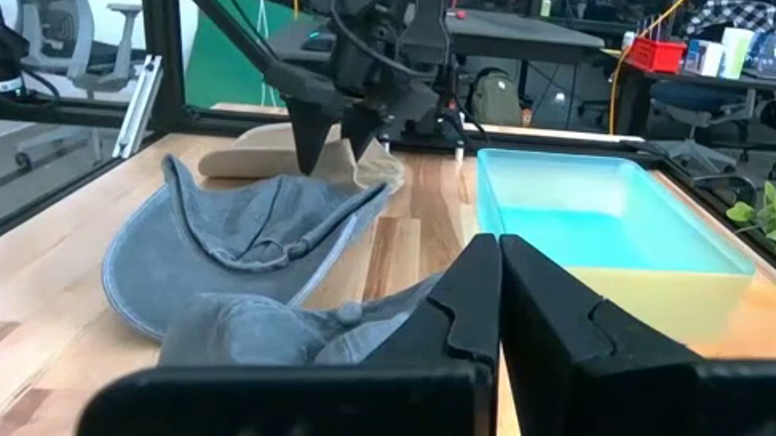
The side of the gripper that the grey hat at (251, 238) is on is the left.
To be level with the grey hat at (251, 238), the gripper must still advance 0.296 m.
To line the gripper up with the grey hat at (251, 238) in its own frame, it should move 0.182 m left and 0.158 m down.
